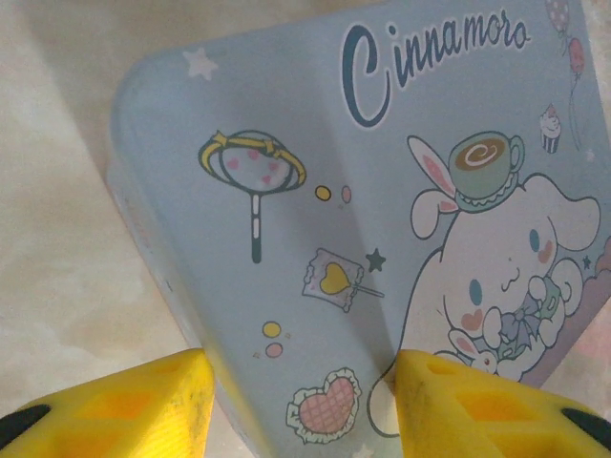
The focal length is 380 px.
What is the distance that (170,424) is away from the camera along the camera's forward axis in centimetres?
6.6

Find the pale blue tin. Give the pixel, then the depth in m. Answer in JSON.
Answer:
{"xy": [315, 191], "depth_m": 0.079}

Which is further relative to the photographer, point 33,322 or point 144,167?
point 33,322

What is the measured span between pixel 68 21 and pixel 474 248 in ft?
0.480

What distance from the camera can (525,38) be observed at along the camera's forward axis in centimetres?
12.3

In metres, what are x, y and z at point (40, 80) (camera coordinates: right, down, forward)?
(-0.082, -0.048, 0.118)

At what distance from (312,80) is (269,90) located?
1.0 centimetres

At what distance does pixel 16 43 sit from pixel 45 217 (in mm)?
54

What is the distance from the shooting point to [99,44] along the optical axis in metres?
0.126

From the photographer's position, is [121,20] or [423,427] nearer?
[423,427]

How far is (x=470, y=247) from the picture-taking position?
10.6 centimetres

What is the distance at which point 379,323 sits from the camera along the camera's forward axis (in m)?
0.086

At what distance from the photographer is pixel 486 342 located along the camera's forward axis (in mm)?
111

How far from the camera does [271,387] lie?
0.074m

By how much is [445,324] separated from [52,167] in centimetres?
12.8

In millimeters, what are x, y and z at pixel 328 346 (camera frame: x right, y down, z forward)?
(6, 24, 79)

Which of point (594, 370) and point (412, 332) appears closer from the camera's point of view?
point (412, 332)

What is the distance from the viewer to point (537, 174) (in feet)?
0.406
